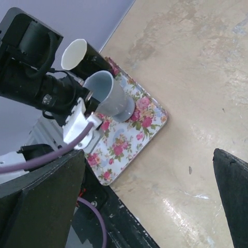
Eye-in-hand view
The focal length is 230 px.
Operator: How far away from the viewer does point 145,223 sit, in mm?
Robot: 416 millimetres
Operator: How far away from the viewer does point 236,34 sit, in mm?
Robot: 419 millimetres
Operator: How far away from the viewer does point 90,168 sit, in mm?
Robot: 540 millimetres
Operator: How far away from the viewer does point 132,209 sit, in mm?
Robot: 442 millimetres
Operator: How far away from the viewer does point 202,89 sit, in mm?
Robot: 428 millimetres
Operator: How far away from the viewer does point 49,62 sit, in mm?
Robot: 331 millimetres
